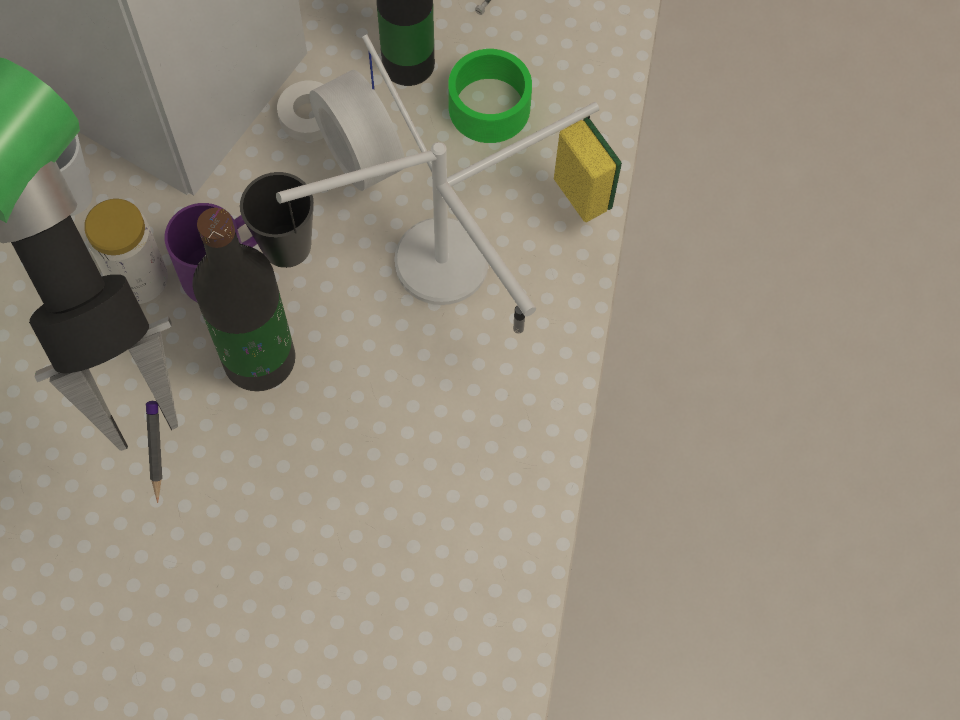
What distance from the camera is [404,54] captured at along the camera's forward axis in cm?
161.9

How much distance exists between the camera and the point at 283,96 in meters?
1.648

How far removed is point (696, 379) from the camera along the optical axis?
7.931 feet

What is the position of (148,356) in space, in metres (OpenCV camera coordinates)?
(-0.268, -0.003, 1.202)

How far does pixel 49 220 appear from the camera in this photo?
3.712 ft

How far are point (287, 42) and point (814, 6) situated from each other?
1.375 meters

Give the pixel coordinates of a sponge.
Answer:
(586, 169)

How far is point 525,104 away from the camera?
161.4 cm

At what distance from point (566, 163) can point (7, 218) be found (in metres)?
0.594

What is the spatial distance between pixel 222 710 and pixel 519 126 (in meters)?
0.697

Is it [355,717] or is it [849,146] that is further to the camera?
[849,146]

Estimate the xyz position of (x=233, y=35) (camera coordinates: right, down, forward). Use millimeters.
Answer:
(-250, -329, 1508)

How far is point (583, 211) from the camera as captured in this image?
5.030 ft

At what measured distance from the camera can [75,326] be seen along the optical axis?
1153mm

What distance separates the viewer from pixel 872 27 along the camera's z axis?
268.0cm

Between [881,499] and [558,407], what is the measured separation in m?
0.996

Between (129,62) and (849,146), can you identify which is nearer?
(129,62)

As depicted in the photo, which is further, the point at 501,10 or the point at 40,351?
the point at 501,10
